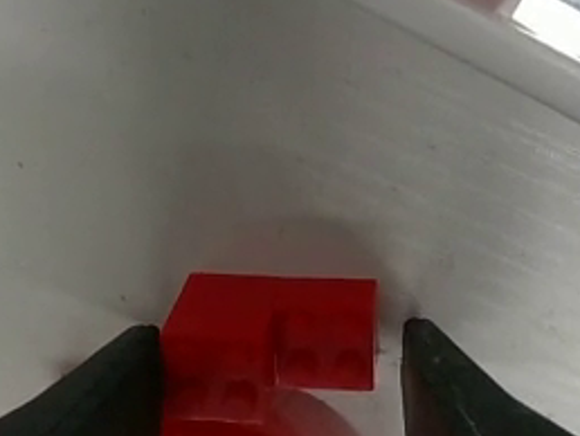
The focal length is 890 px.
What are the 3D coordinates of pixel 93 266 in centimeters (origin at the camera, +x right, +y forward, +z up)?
(-3.4, 15.3, -0.8)

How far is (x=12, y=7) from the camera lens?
5.32 inches

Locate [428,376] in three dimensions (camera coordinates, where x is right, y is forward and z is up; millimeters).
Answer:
(18, 115, -21)

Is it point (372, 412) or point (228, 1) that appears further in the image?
point (372, 412)

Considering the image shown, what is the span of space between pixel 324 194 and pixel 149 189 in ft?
0.094

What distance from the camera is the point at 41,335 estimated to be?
0.529 ft

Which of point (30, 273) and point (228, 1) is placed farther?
point (30, 273)

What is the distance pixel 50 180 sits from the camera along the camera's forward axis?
147mm

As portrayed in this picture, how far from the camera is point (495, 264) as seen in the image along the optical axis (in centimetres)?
14.2

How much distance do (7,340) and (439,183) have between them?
3.29 inches

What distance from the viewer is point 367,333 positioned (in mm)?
138

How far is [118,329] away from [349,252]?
0.147ft

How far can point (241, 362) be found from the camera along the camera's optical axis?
137 millimetres

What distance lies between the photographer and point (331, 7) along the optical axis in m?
0.128

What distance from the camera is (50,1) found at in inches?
5.27

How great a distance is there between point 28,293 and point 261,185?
48 mm

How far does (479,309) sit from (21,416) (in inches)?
3.00

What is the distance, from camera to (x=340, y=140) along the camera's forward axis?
13.7cm

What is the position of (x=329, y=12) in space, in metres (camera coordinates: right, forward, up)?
(0.006, 0.128, 0.030)

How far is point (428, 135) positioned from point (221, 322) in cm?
4.3
